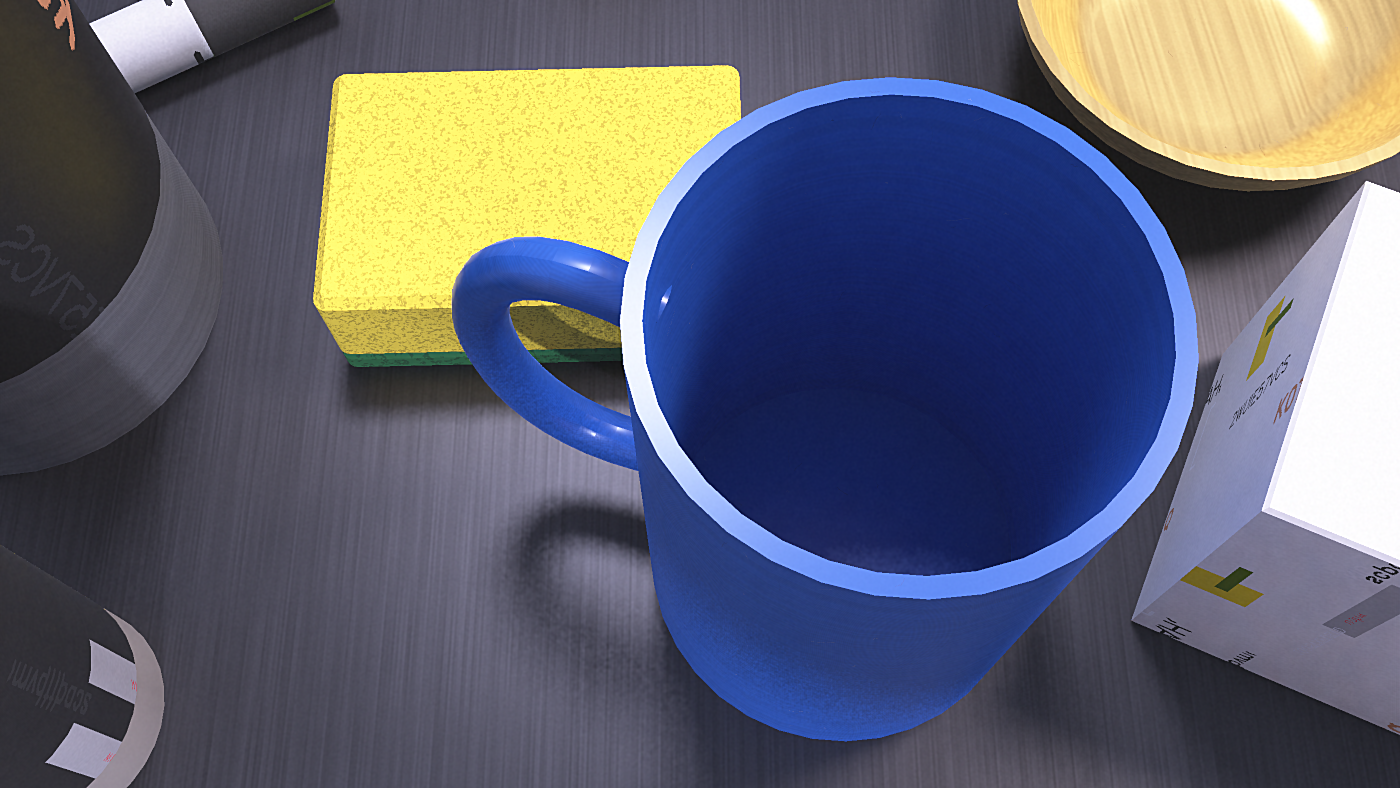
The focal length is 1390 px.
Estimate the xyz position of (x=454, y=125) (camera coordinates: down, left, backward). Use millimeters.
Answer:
(-58, 53, -299)

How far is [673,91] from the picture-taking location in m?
0.30

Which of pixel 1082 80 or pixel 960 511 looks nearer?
pixel 960 511

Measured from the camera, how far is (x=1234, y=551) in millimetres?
237

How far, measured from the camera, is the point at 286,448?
0.30m

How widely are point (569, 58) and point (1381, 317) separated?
19.6 cm

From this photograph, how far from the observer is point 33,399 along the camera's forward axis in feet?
0.91

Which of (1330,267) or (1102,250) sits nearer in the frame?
(1102,250)

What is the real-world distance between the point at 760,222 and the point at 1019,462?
82 mm

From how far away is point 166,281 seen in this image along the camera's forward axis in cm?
29.0

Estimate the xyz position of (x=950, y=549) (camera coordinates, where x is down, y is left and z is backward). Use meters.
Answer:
(0.032, -0.052, -0.290)

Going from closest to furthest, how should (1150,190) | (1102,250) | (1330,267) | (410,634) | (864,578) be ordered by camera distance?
1. (864,578)
2. (1102,250)
3. (1330,267)
4. (410,634)
5. (1150,190)

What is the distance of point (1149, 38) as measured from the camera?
0.34 metres

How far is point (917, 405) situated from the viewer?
301 millimetres

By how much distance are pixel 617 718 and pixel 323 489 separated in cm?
8.1

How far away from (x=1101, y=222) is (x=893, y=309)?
0.07 metres

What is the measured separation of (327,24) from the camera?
34.8cm
